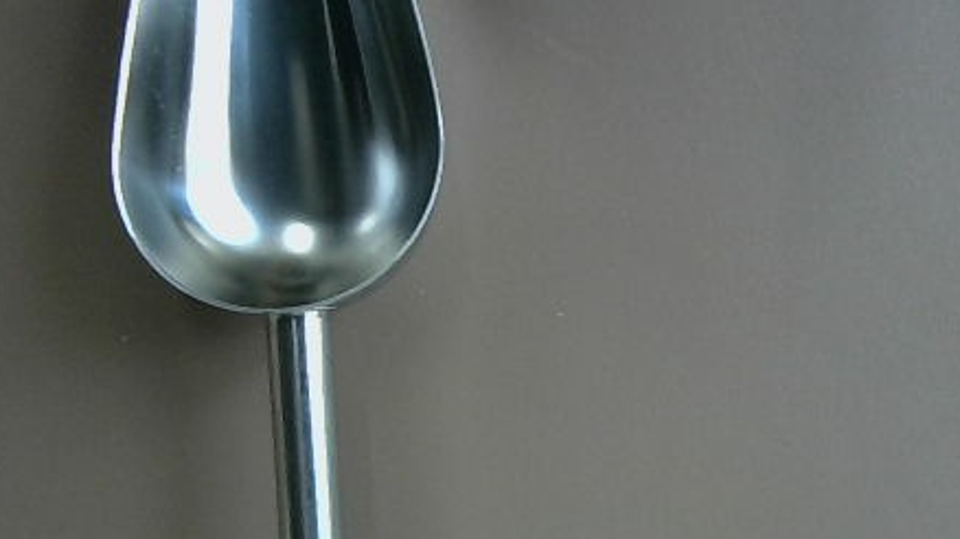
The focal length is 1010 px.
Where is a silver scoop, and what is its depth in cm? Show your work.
Pixel: (275, 132)
Edge pixels: (125, 224), (404, 252)
Span in pixels = √((404 − 125)² + (252 − 224)²) = 280 px
True span ≈ 7.9 cm
Distance from the camera = focal length × true span / span in pixels = 1010 × 7.9 / 280 = 28.5 cm
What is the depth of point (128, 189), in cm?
29.4
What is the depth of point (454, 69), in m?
0.328
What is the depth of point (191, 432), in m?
0.344
